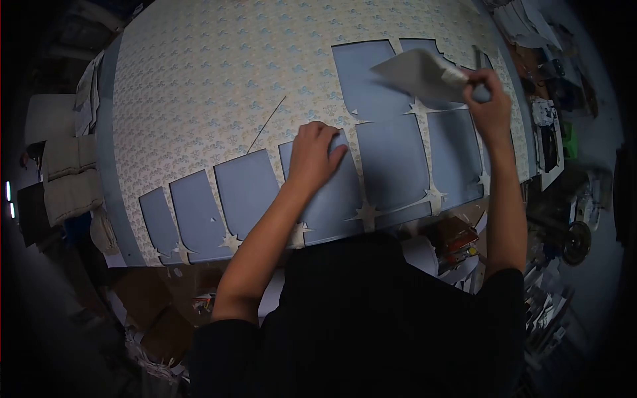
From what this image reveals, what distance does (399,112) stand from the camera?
1.443ft

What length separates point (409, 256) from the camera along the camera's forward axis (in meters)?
1.029

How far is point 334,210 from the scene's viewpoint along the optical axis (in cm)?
49.0

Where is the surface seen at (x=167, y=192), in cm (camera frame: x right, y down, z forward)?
(-45.7, -1.0, 49.3)

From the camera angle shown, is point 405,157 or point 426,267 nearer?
point 405,157

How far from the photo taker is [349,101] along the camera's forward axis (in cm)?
43.6

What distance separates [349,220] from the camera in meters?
0.484

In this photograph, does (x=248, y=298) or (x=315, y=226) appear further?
(x=315, y=226)

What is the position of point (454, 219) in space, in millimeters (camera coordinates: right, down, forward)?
(983, 169, 1230)

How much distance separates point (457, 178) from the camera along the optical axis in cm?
46.2

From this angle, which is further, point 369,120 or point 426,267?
point 426,267

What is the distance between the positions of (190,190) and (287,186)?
1.071 ft

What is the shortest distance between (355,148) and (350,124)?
5.8 centimetres

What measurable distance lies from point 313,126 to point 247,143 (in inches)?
6.97

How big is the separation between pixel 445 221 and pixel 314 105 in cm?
131.2

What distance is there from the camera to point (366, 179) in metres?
0.465

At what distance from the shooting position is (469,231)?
1117mm

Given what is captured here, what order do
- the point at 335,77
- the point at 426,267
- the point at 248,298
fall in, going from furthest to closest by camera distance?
the point at 426,267
the point at 335,77
the point at 248,298

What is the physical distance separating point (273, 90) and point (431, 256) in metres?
1.180

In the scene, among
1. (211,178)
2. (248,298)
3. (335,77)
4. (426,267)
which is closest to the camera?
(248,298)

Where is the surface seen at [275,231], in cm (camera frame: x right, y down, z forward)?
(-7.6, 6.2, 34.6)

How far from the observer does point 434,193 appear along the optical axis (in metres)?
0.463

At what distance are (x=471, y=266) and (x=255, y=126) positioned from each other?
1.807 m
